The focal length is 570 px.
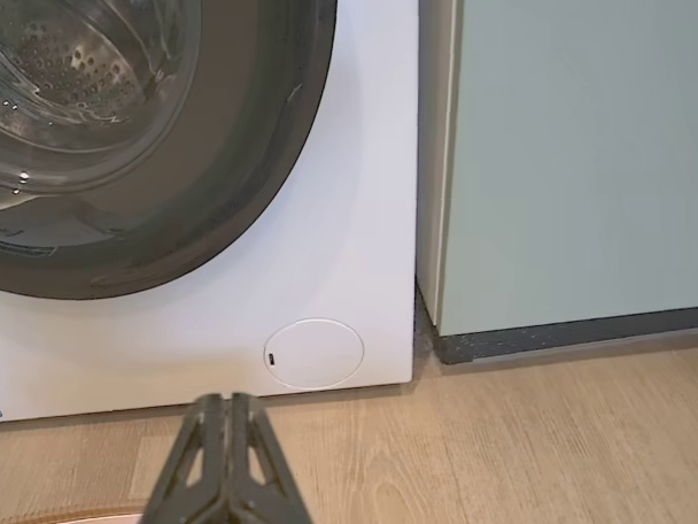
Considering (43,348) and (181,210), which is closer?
(181,210)

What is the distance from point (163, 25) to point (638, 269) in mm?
533

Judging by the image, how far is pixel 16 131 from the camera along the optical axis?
47.8 centimetres

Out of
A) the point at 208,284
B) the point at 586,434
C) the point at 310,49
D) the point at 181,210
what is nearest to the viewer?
the point at 310,49

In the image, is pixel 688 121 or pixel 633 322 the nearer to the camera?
pixel 688 121

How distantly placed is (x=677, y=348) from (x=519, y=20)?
48.4 centimetres

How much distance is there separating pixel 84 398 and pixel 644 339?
2.322 feet

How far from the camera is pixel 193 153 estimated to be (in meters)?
0.472

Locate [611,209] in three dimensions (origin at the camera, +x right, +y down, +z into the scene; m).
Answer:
(0.246, -0.048, 0.618)

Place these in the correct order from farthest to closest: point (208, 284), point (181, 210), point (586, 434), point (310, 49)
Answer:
point (586, 434)
point (208, 284)
point (181, 210)
point (310, 49)

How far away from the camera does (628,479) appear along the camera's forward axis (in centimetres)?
62.2

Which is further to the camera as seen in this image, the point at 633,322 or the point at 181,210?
the point at 633,322

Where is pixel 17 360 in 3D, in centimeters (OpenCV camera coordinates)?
(-39.2, 11.5, 60.5)

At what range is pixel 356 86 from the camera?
48.6 centimetres

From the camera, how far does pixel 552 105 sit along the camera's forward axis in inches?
21.46

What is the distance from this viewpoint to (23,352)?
0.599 meters

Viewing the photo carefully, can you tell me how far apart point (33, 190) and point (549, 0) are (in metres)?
0.462

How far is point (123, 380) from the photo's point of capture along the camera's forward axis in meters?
0.645

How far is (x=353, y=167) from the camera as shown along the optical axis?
52.7 cm

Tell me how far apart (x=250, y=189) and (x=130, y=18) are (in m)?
0.166

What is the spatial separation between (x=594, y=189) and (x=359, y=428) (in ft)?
1.138

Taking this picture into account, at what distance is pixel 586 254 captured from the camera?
64.5cm

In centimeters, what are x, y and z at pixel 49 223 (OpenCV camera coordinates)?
(-28.0, -3.9, 49.5)
